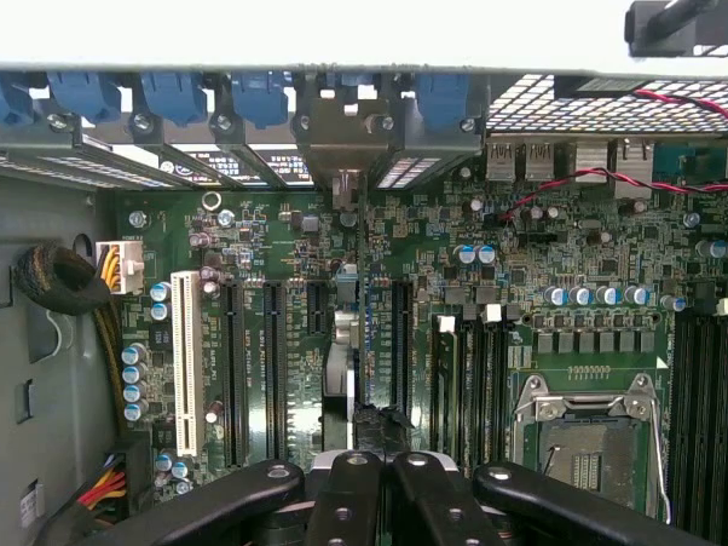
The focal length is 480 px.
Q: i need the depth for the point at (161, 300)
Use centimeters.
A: Relative to the camera, the point at (161, 300) sits at a depth of 22.2 centimeters.
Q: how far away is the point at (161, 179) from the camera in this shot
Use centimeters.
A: The point at (161, 179) has a depth from the camera of 19.2 centimeters.
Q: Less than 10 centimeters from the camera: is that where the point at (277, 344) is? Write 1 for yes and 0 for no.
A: 0
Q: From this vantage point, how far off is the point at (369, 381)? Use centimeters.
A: From where the picture was taken, the point at (369, 381) is about 23.5 centimeters away.
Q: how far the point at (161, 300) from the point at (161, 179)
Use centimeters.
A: A straight line from the point at (161, 300) to the point at (161, 179) would be 6.0 centimeters long.
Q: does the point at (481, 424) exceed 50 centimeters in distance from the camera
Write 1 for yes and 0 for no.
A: 0
